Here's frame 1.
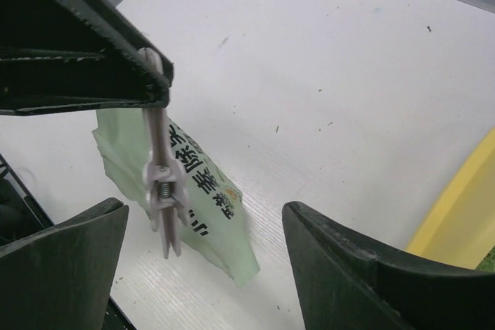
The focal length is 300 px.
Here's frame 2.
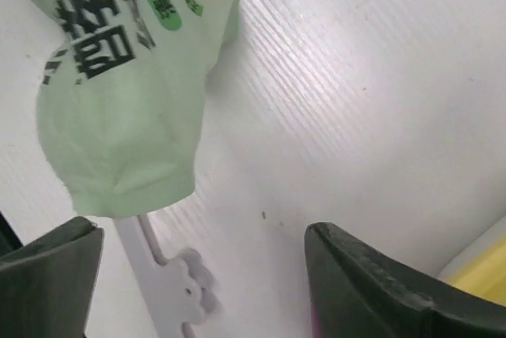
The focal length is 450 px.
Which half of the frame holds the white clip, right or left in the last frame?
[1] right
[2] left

2

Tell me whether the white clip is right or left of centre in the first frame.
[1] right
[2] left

2

